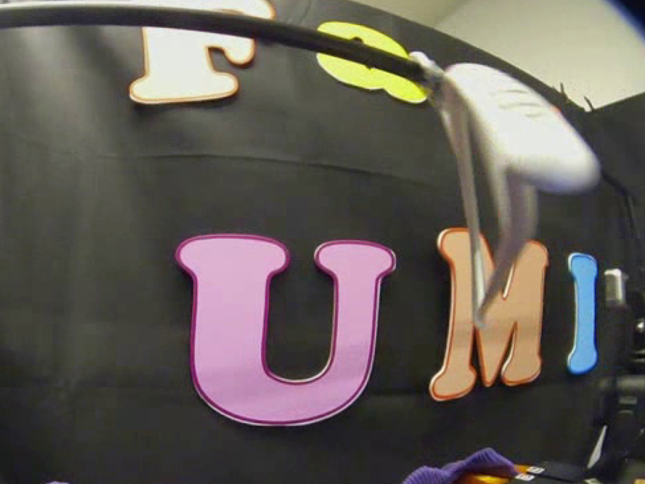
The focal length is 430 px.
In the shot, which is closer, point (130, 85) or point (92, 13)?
point (92, 13)

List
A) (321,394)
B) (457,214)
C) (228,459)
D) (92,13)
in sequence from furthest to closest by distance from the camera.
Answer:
(457,214) > (321,394) > (228,459) > (92,13)

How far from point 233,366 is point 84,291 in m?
0.23

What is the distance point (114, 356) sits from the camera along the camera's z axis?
1.473 feet

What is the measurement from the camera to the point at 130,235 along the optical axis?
1.701 ft

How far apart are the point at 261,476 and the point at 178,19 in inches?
22.68

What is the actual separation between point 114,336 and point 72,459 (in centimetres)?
18.9

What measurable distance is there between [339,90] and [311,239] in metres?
0.32

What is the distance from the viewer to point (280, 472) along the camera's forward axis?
1.664ft

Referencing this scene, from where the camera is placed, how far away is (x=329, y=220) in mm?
633

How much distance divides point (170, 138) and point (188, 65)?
0.17 m

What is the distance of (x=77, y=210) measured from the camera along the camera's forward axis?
491 mm

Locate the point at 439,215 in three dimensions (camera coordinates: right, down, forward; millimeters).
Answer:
(205, -56, 711)

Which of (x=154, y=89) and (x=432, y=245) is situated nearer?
(x=154, y=89)

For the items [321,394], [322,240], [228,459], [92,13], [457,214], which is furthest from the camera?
[457,214]

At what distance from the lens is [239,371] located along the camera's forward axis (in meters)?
0.52

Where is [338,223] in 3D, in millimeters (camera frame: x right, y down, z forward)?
(25, -31, 637)

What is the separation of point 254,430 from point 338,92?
62.5 centimetres

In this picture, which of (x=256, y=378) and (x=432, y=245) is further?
(x=432, y=245)

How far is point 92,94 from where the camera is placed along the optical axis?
0.56m

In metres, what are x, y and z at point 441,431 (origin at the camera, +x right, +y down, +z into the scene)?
(0.229, 0.319, 0.627)

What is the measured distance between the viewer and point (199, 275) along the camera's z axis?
21.21 inches

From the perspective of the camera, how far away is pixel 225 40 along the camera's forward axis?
0.66m
